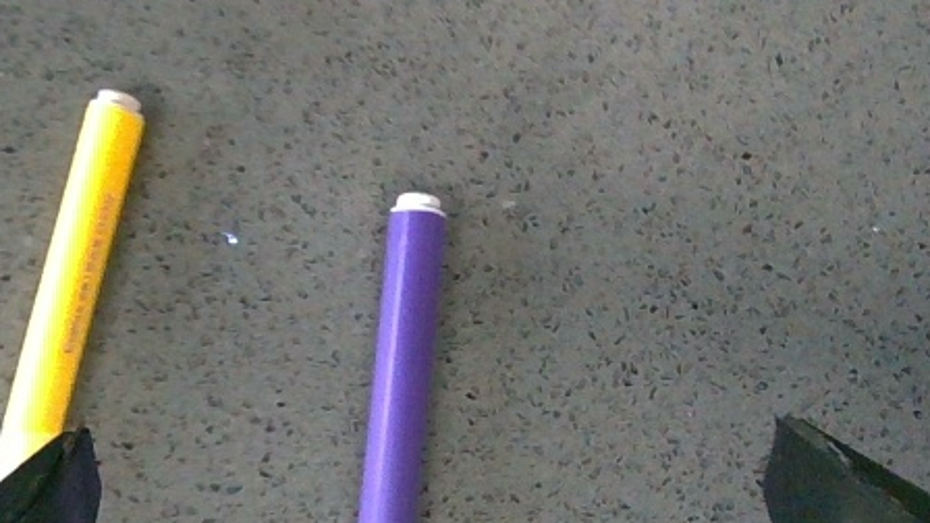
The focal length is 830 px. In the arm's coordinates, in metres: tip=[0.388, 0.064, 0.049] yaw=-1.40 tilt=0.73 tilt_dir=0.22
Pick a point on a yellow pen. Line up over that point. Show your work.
Yellow pen: pixel (75, 272)
Spot straight below the gripper: (385, 457)
Offset right in the image ≈ -0.085 m
Offset up in the image ≈ 0.048 m
Image right, in the arm's axes = (cos(yaw), sin(yaw)) = (cos(-1.40), sin(-1.40)) = (0.170, -0.985)
Image up, in the arm's axes = (-sin(yaw), cos(yaw)) = (0.985, 0.170)
Move = offset right × image right + offset up × image up = -0.085 × (0.170, -0.985) + 0.048 × (0.985, 0.170) = (0.033, 0.092) m
New position = tip + move = (0.388, 0.064) + (0.033, 0.092) = (0.421, 0.156) m
Length of the move = √(0.033² + 0.092²) = 0.098 m
Lined up before the move (within 0.02 m)? 0.098 ≥ 0.02, so no
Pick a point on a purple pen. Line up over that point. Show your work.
Purple pen: pixel (403, 395)
Spot straight below the gripper: (385, 457)
Offset right in the image ≈ 0.005 m
Offset up in the image ≈ 0.016 m
Image right, in the arm's axes = (cos(yaw), sin(yaw)) = (cos(-1.40), sin(-1.40)) = (0.170, -0.985)
Image up, in the arm's axes = (-sin(yaw), cos(yaw)) = (0.985, 0.170)
Move = offset right × image right + offset up × image up = 0.005 × (0.170, -0.985) + 0.016 × (0.985, 0.170) = (0.017, -0.002) m
New position = tip + move = (0.388, 0.064) + (0.017, -0.002) = (0.405, 0.062) m
Length of the move = √(0.017² + (-0.002)²) = 0.017 m
Lined up before the move (within 0.02 m)? 0.017 < 0.02, so yes
